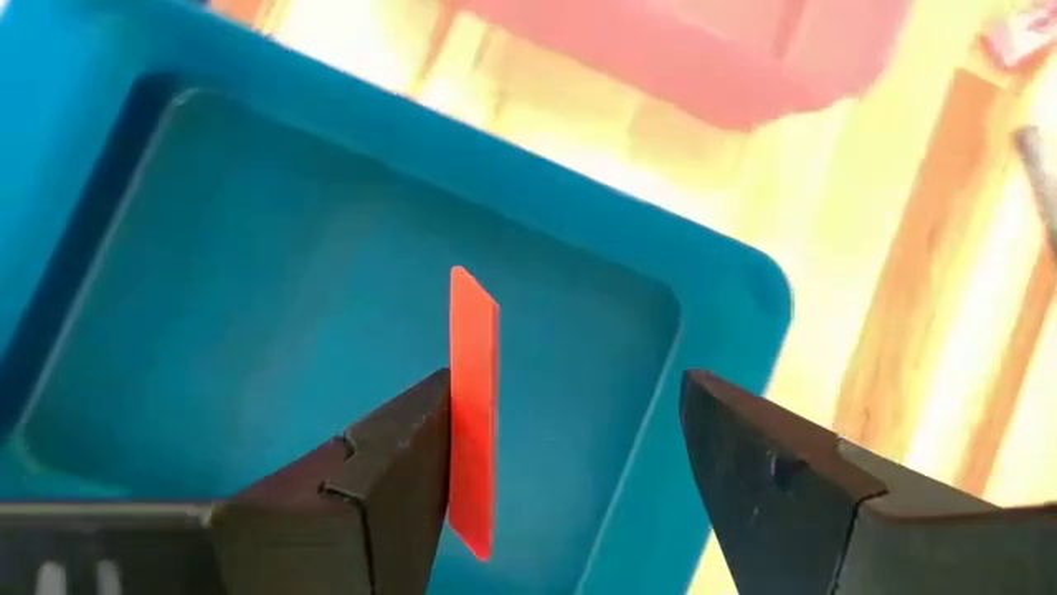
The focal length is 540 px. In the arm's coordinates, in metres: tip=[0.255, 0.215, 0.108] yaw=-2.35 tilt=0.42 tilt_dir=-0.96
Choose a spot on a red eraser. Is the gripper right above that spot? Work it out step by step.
Red eraser: pixel (474, 405)
Where the gripper would land: (535, 363)
Gap right in the image ≈ -0.021 m
Gap up in the image ≈ 0.000 m
Image right, in the arm's axes = (cos(yaw), sin(yaw)) = (cos(-2.35), sin(-2.35)) = (-0.703, -0.711)
Image up, in the arm's axes = (-sin(yaw), cos(yaw)) = (0.711, -0.703)
Move = gap right · image right + gap up · image up = -0.021 · (-0.703, -0.711) + 0.000 · (0.711, -0.703) = (0.015, 0.015) m
Target = tip + move = (0.255, 0.215) + (0.015, 0.015) = (0.270, 0.230) m
Length of the move = √(0.015² + 0.015²) = 0.021 m
Lined up (within 0.02 m)? 0.021 ≥ 0.02, so no
